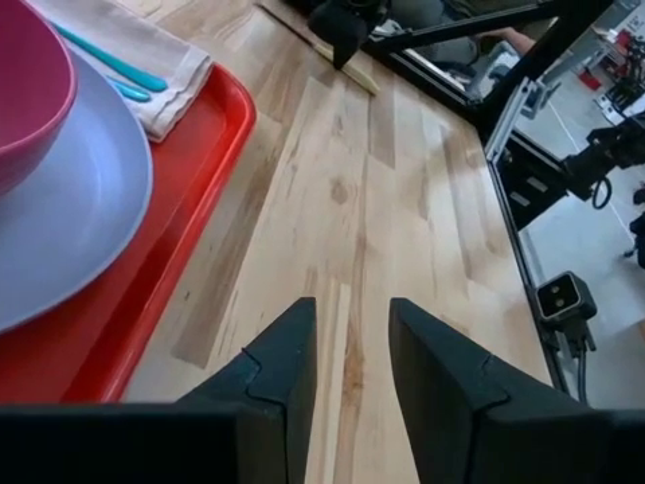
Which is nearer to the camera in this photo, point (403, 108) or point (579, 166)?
point (403, 108)

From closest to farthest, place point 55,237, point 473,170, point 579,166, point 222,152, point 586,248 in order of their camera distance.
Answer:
point 55,237 < point 222,152 < point 473,170 < point 579,166 < point 586,248

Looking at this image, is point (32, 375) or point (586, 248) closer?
point (32, 375)

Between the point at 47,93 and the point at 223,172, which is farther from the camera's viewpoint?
the point at 223,172

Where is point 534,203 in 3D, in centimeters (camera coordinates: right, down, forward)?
(42.2, -7.6, 87.0)

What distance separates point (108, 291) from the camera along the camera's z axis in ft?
0.783

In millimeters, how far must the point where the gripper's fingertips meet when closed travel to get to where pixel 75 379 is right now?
163

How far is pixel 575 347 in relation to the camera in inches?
16.78

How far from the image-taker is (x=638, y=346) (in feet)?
9.122

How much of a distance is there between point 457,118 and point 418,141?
20.7 cm

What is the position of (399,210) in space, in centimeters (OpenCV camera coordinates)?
(8.1, -3.3, 46.3)

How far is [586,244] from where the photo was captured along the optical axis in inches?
134.11

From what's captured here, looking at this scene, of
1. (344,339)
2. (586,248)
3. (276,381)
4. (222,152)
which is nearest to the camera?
(276,381)

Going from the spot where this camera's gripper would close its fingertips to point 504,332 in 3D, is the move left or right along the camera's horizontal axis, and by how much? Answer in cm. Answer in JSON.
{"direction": "right", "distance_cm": 16.9}

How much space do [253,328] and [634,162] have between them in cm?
79.1

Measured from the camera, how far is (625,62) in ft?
15.737

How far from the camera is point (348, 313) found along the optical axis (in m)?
0.329

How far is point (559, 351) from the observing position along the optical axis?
44.8 centimetres

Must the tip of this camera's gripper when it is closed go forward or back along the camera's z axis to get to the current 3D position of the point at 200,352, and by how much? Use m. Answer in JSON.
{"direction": "forward", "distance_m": 0.138}

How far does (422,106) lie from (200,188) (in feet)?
1.642

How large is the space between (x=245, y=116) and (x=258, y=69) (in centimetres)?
14.4

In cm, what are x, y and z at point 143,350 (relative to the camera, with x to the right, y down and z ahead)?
(-8.9, 5.3, 21.3)

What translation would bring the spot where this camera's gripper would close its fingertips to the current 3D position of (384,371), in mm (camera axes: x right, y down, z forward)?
(35, 73, 202)

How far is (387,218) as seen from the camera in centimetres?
44.0

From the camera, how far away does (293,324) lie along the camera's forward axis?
0.290 ft

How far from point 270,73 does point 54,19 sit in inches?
8.83

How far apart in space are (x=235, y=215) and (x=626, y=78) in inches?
229.11
